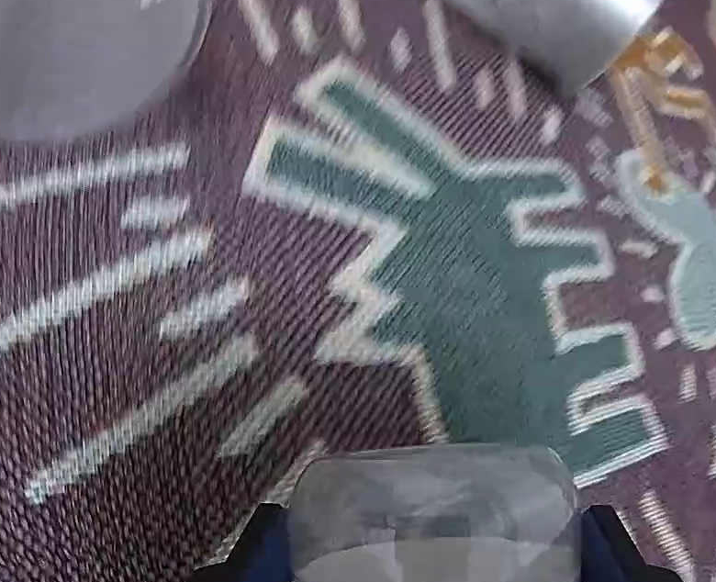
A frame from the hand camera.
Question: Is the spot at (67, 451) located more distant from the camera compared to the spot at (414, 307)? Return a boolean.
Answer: False

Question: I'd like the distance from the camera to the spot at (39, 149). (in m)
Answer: 0.151

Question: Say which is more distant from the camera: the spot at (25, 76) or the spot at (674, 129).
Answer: spot at (674, 129)

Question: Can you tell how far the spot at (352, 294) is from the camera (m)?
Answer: 0.177

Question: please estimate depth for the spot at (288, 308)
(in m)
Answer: 0.166

